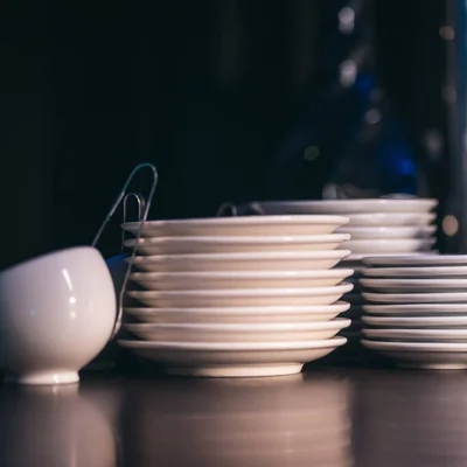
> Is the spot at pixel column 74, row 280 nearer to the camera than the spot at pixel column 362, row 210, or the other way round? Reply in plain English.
Out of the spot at pixel column 362, row 210 and the spot at pixel column 74, row 280, closest to the camera is the spot at pixel column 74, row 280.
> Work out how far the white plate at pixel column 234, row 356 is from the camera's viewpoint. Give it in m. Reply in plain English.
The distance from the camera to the white plate at pixel column 234, row 356 is 1.29 metres.
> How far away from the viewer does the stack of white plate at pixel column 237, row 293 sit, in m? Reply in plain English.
The stack of white plate at pixel column 237, row 293 sits 1.28 metres from the camera.
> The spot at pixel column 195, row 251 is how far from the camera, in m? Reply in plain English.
The estimated depth of the spot at pixel column 195, row 251 from the camera is 1.29 metres.
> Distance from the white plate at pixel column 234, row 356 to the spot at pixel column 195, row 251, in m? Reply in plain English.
The 3D distance between the spot at pixel column 195, row 251 and the white plate at pixel column 234, row 356 comes to 0.07 metres.
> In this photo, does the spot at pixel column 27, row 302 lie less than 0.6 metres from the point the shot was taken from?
no
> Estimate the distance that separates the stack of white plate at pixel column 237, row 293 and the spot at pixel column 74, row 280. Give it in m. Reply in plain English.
The distance of the stack of white plate at pixel column 237, row 293 from the spot at pixel column 74, row 280 is about 0.11 metres.
